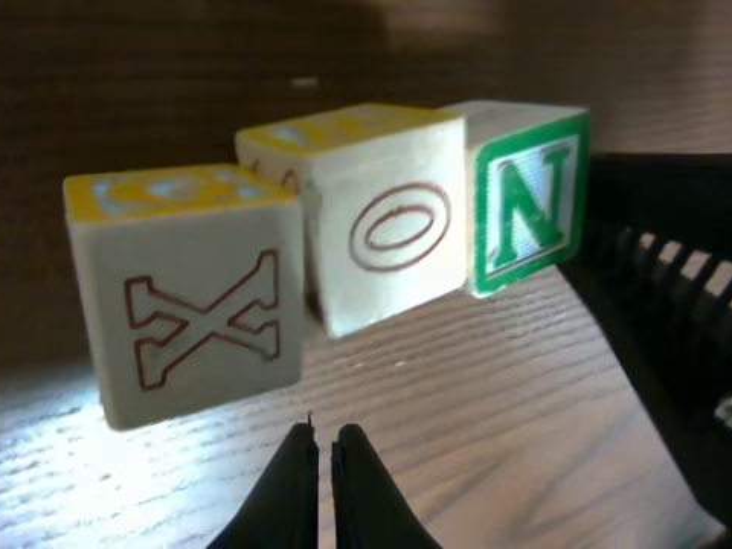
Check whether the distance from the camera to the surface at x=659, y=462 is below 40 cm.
yes
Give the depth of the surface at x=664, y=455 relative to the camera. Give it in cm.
26.7 cm from the camera.
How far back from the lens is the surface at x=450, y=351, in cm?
About 14.4 cm.
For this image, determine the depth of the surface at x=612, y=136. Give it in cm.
Estimated at 15.0 cm.
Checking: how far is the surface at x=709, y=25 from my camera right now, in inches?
Looks like 6.2 in.
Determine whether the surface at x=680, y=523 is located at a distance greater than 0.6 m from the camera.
no
